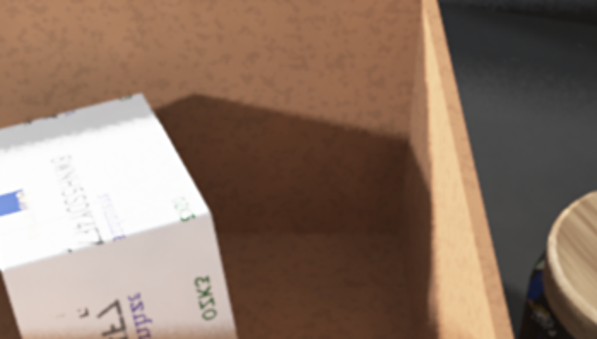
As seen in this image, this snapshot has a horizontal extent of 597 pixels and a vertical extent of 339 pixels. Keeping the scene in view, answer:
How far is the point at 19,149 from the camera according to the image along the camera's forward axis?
472 mm

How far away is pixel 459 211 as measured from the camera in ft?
1.360

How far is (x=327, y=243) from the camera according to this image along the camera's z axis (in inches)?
22.24

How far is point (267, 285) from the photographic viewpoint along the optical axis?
21.36 inches

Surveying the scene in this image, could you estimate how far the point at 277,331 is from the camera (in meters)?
0.521

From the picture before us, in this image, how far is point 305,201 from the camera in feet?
1.834

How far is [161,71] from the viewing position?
517mm

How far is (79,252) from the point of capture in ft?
1.296

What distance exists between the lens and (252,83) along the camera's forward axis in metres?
0.522
